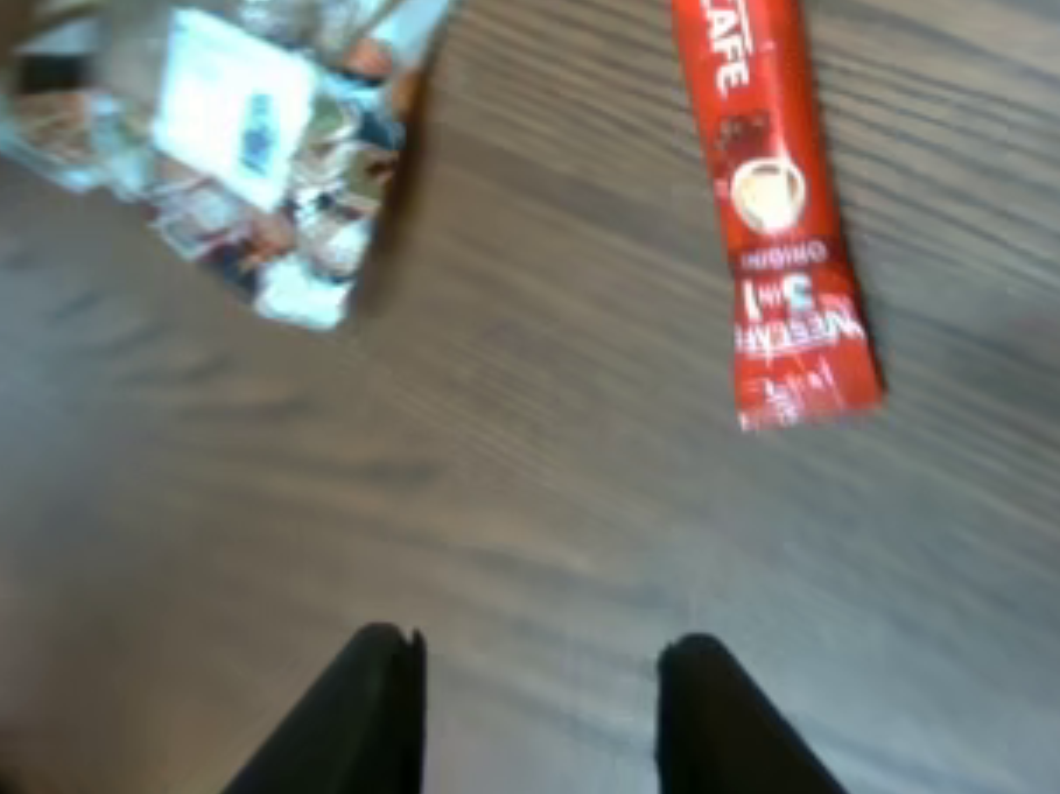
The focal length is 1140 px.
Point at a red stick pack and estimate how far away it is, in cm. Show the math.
Location: (743, 43)
Endpoints: (689, 92), (809, 70)
Size in the image = √((809 − 689)² + (92 − 70)²) = 122 px
True size ≈ 2.7 cm
Distance = focal length × true size ÷ size in the image = 1140 × 2.7 ÷ 122 = 25.2 cm
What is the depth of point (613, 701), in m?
0.298
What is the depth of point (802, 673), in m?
0.272
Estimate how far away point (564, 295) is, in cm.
29.7
